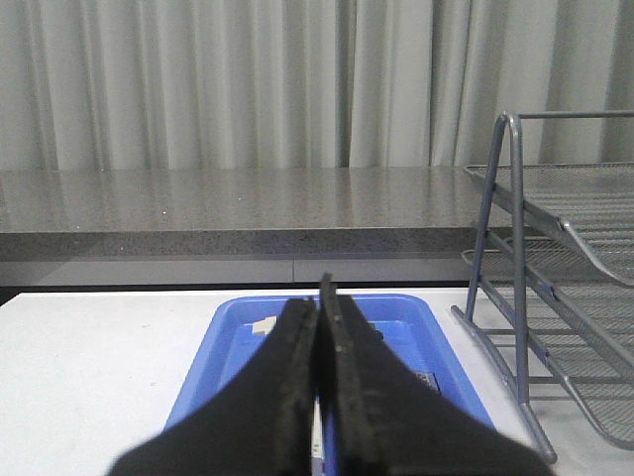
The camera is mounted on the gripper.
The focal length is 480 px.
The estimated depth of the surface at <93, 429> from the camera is 0.440 m.
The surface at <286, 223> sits 0.760 m from the camera.
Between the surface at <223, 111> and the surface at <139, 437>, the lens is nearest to the surface at <139, 437>.
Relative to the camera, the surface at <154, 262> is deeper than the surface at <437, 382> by 0.254 m.
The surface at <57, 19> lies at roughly 1.221 m from the camera.
